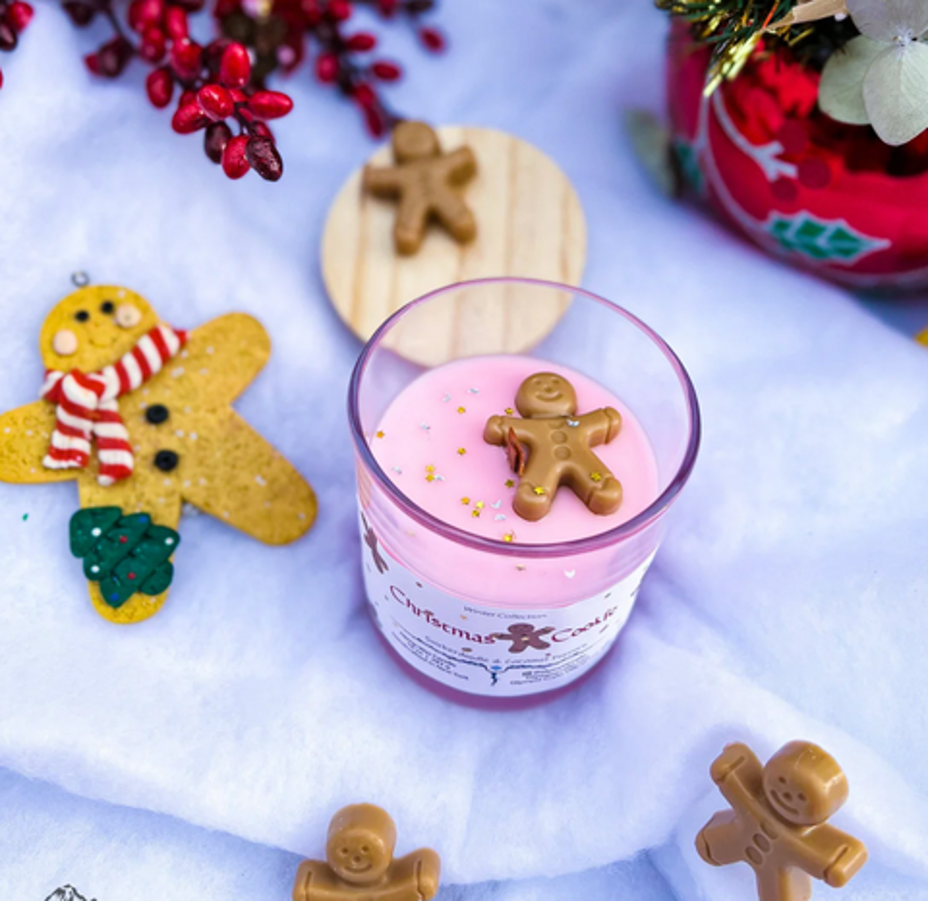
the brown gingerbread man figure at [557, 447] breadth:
1.4 inches.
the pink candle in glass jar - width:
3.0 inches.
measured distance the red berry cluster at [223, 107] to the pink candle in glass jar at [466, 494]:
4.5 inches.
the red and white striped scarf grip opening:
1.3 inches.
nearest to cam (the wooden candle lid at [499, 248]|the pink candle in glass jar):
The pink candle in glass jar.
